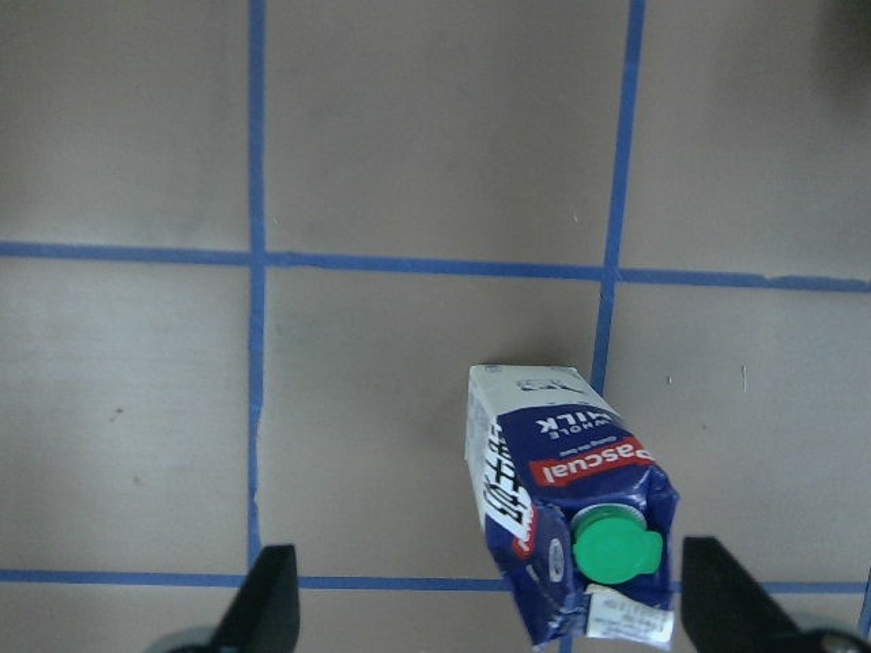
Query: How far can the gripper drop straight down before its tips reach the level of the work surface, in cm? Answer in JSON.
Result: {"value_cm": 27.9}
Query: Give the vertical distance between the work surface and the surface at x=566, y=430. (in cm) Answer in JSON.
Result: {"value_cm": 13.8}
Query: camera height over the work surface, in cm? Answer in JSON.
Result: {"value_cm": 42.3}
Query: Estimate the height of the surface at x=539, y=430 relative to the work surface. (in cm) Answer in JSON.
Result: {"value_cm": 13.3}
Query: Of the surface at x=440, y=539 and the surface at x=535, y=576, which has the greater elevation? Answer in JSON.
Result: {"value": "surface at x=535, y=576"}
